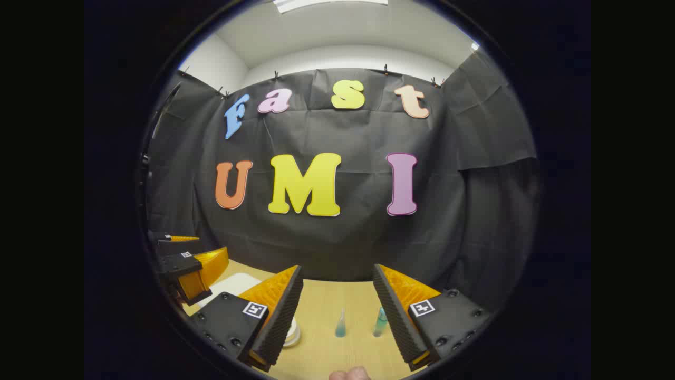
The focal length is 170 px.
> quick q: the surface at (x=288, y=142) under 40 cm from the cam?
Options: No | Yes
No
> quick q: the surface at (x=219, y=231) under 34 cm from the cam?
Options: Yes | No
No
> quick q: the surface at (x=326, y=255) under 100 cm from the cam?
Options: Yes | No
Yes
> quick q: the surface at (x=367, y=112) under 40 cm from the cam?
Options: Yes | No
No
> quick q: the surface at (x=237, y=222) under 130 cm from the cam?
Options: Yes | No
Yes
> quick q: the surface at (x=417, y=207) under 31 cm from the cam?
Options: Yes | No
No
